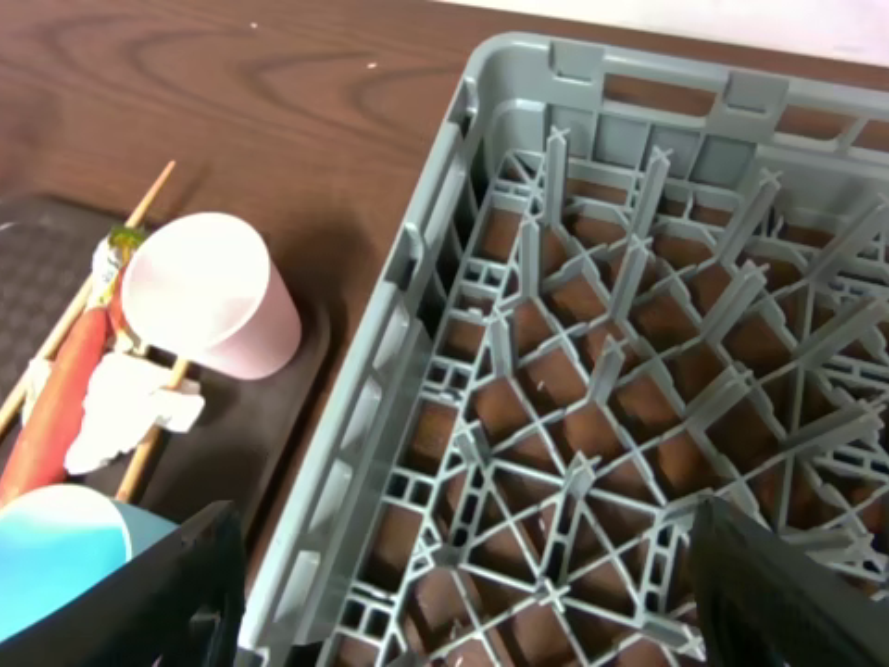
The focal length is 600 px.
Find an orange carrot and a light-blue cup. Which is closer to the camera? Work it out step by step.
Orange carrot: pixel (36, 471), depth ≈ 33.1 cm
Light-blue cup: pixel (63, 534), depth ≈ 28.3 cm
Compare the depths: 28.3 < 33.1
Closer: light-blue cup
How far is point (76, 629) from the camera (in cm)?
6.2
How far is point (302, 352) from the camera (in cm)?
37.2
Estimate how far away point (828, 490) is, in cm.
30.2
